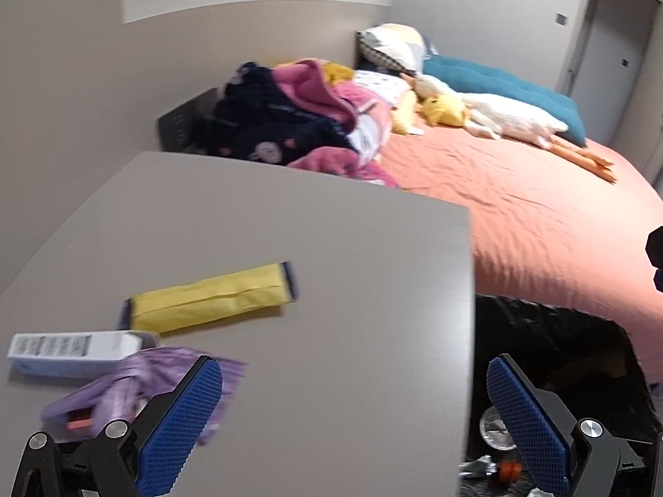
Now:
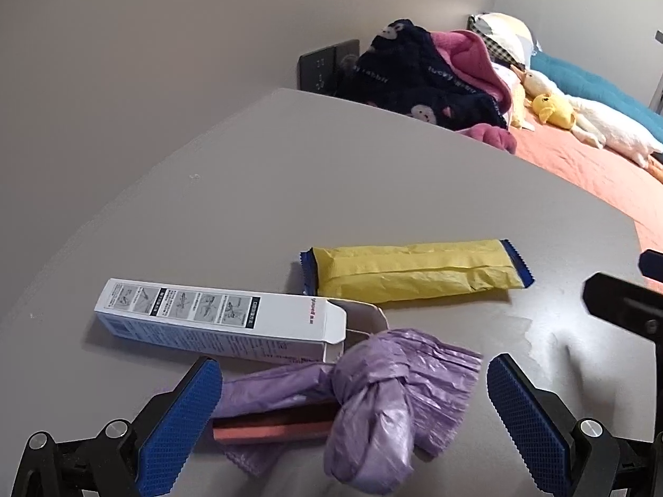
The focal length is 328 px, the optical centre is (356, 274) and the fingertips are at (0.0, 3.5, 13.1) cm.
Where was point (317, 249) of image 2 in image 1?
[132, 295]
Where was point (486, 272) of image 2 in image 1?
[252, 294]
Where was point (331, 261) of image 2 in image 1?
[136, 304]
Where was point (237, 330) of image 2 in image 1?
[77, 358]
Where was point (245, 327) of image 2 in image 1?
[81, 356]
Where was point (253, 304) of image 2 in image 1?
[86, 341]
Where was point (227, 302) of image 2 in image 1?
[74, 341]
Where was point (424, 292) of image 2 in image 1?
[201, 317]
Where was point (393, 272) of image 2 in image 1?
[173, 306]
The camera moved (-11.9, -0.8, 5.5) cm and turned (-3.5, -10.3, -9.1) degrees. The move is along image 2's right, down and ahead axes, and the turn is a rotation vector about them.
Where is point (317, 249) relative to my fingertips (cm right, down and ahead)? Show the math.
In image 1: (132, 295)
Lens distortion: too large to triangulate
Estimated depth ≈ 20.2 cm
Right of the camera = (x − centre x) × depth / focal length = (317 − 356) × 20.2 / 328 = -2.4 cm
Down from the camera = (y − centre y) × depth / focal length = (249 − 274) × 20.2 / 328 = -1.5 cm
Offset = (right, down, depth) − fingertips = (-2.4, -1.5, 20.2) − (0.0, 3.5, 13.1) = (-2.4, -5.0, 7.1) cm
Between the fingers? no
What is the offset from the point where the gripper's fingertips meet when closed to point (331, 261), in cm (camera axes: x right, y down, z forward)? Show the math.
In image 1: (136, 304)
Lens distortion: too large to triangulate
Estimated depth ≈ 19.0 cm
Right of the camera = (x − centre x) × depth / focal length = (331 − 356) × 19.0 / 328 = -1.4 cm
Down from the camera = (y − centre y) × depth / focal length = (261 − 274) × 19.0 / 328 = -0.8 cm
Offset = (right, down, depth) − fingertips = (-1.4, -0.8, 19.0) − (0.0, 3.5, 13.1) = (-1.4, -4.3, 5.9) cm
Between the fingers? no
